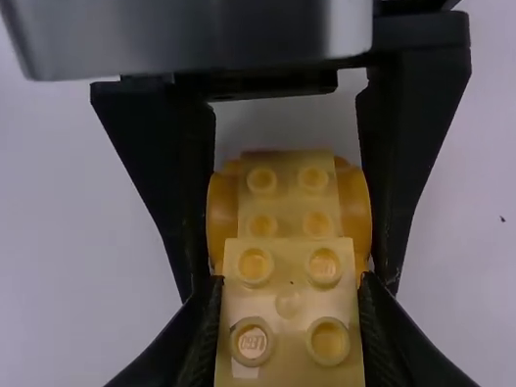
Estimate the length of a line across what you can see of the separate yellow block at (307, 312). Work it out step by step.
Physical size ≈ 3.0 cm
Opposite edges: (221, 312), (357, 312)
Size in pixels = 357 - 221 = 136 px
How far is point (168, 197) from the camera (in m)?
0.111
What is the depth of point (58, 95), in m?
0.195
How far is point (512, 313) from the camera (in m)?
0.140
